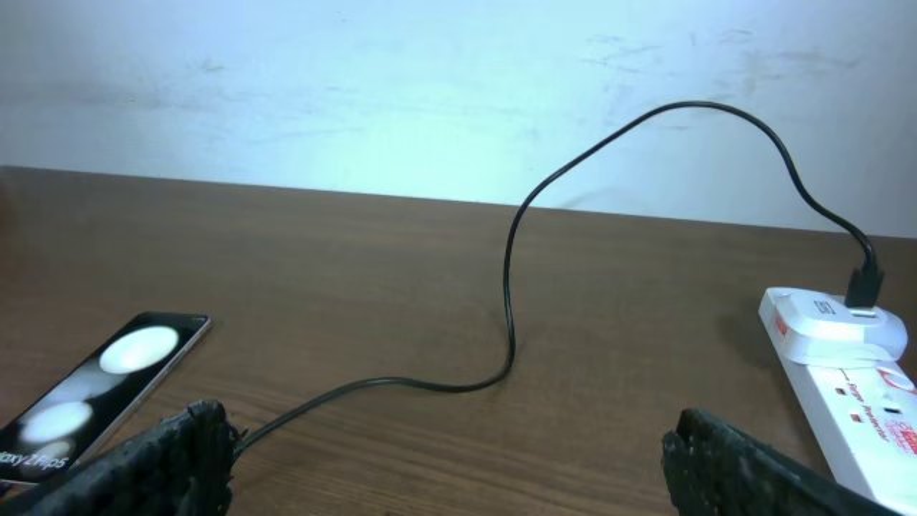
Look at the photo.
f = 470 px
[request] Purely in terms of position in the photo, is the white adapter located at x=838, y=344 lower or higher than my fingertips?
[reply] higher
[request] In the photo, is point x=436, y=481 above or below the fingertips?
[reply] below
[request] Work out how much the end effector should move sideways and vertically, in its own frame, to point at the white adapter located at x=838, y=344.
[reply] 25.2 centimetres to the right, 10.7 centimetres down
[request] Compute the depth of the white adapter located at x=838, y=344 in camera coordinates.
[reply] 30.3 centimetres
